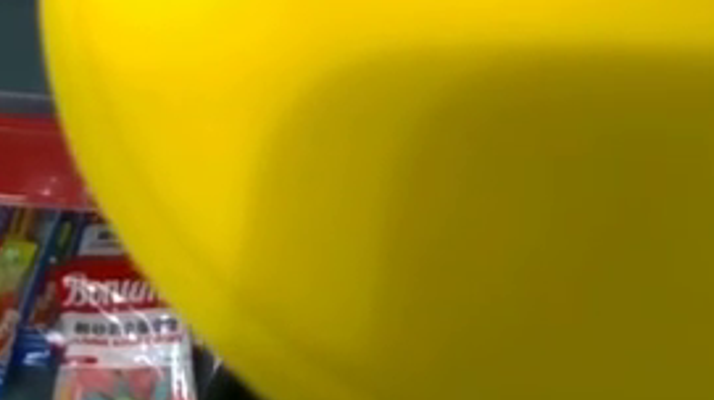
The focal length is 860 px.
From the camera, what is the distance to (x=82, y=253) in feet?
2.580

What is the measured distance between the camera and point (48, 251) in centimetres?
78.9

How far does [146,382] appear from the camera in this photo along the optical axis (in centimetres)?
72.7

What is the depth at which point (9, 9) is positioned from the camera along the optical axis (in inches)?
16.19
